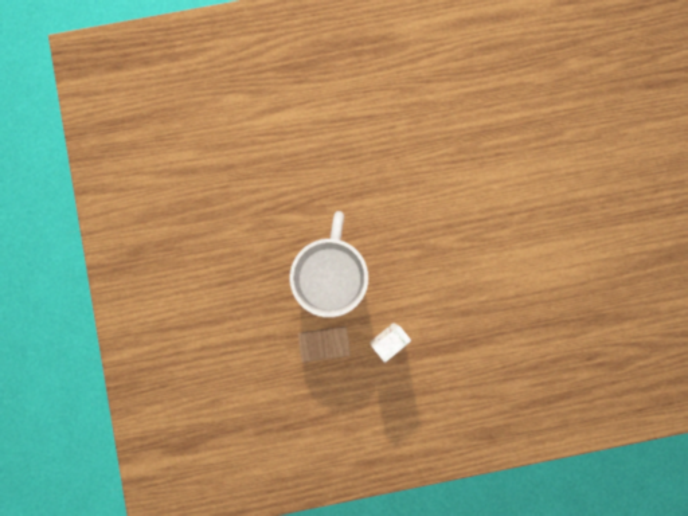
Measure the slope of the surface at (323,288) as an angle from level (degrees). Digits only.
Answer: 0
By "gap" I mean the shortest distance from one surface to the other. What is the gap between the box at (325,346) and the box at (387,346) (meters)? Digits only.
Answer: 0.023
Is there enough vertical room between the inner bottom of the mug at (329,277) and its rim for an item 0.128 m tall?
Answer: No
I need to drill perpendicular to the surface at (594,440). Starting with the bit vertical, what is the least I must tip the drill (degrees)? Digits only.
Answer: 0
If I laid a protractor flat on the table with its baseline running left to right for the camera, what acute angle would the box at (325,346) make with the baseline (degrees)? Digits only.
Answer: 8
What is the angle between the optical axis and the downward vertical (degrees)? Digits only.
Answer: 4
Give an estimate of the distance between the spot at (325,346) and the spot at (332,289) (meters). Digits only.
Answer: 0.061
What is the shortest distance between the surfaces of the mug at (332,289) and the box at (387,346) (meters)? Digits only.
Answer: 0.043
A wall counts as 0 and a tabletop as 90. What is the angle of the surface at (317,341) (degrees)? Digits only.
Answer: 90
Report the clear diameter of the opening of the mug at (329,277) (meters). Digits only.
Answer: 0.070
